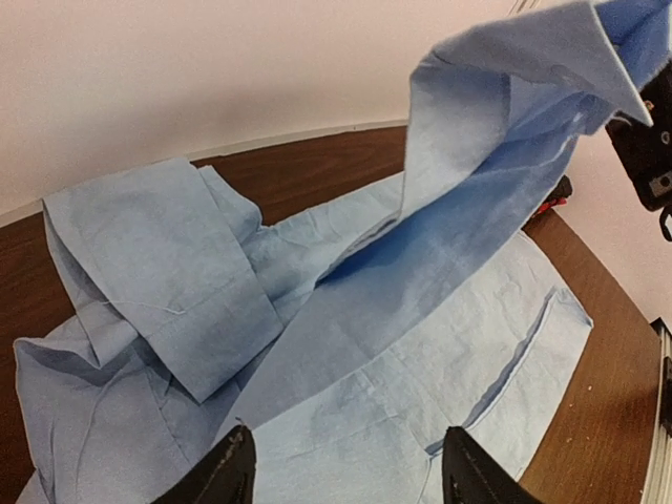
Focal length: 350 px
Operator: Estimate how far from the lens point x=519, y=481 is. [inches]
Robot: Around 10.5 in.
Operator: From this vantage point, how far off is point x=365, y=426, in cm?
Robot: Around 24.6 cm.
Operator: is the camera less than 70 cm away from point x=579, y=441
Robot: Yep.
